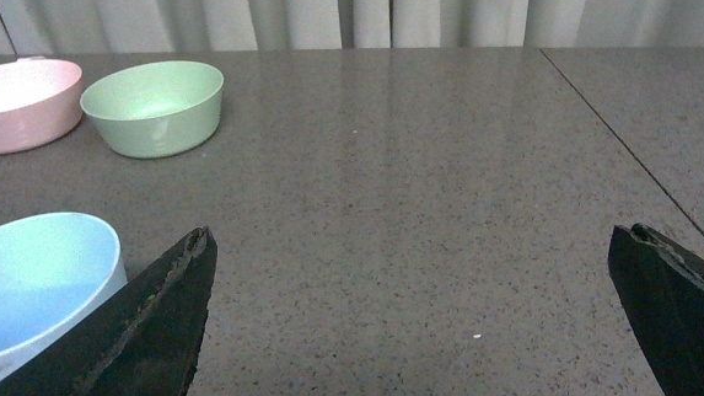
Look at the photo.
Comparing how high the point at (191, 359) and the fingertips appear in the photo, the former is lower.
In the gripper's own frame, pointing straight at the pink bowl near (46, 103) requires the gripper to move down.
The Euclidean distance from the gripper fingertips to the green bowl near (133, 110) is 427 millimetres.
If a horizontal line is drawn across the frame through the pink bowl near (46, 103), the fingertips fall below it.
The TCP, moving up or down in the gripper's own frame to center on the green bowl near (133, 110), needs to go 148 millimetres down.
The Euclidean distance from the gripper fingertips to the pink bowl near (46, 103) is 412 millimetres.
